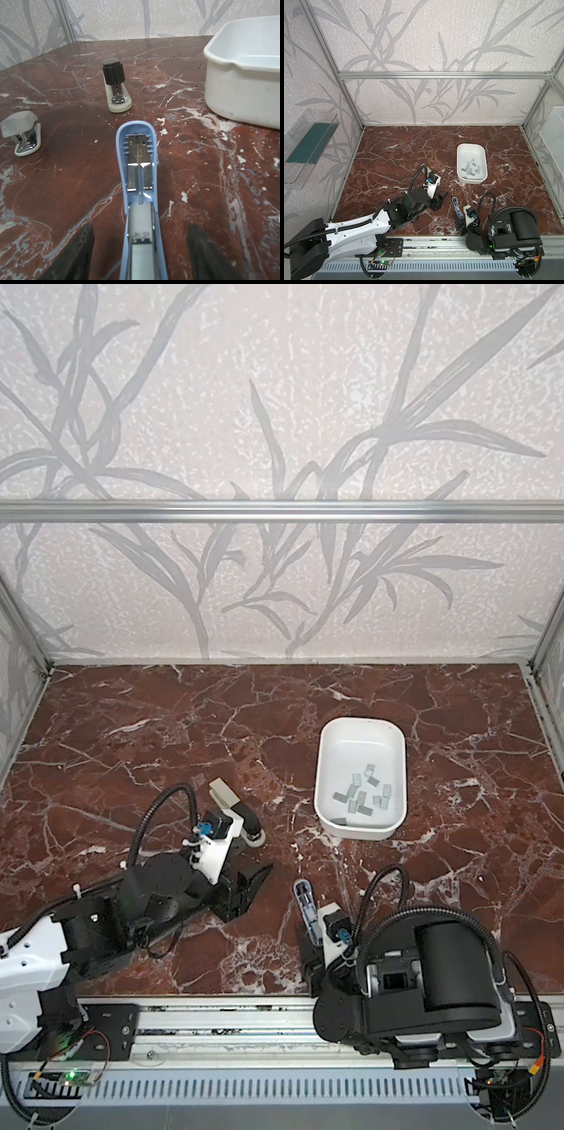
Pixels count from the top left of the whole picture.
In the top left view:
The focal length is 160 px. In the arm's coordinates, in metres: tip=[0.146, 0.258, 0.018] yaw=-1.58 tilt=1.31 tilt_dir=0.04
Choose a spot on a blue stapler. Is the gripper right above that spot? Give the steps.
Blue stapler: pixel (137, 169)
Going straight down, the gripper lands at: (136, 232)
Gap right in the image ≈ 0.004 m
Gap up in the image ≈ 0.031 m
Image right, in the arm's axes = (cos(yaw), sin(yaw)) = (cos(-1.58), sin(-1.58)) = (-0.009, -1.000)
Image up, in the arm's axes = (-sin(yaw), cos(yaw)) = (1.000, -0.009)
Move = gap right · image right + gap up · image up = 0.004 · (-0.009, -1.000) + 0.031 · (1.000, -0.009) = (0.031, -0.004) m
New position = tip + move = (0.146, 0.258) + (0.031, -0.004) = (0.177, 0.254) m
Length of the move = √(0.031² + (-0.004)²) = 0.031 m
Lined up (within 0.02 m)? 0.031 ≥ 0.02, so no
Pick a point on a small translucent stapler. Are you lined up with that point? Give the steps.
Small translucent stapler: pixel (21, 135)
Going straight down, the gripper lands at: (136, 232)
Gap right in the image ≈ -0.132 m
Gap up in the image ≈ 0.103 m
Image right, in the arm's axes = (cos(yaw), sin(yaw)) = (cos(-1.58), sin(-1.58)) = (-0.009, -1.000)
Image up, in the arm's axes = (-sin(yaw), cos(yaw)) = (1.000, -0.009)
Move = gap right · image right + gap up · image up = -0.132 · (-0.009, -1.000) + 0.103 · (1.000, -0.009) = (0.104, 0.131) m
New position = tip + move = (0.146, 0.258) + (0.104, 0.131) = (0.250, 0.389) m
Length of the move = √(0.104² + 0.131²) = 0.167 m
Lined up (within 0.02 m)? 0.167 ≥ 0.02, so no
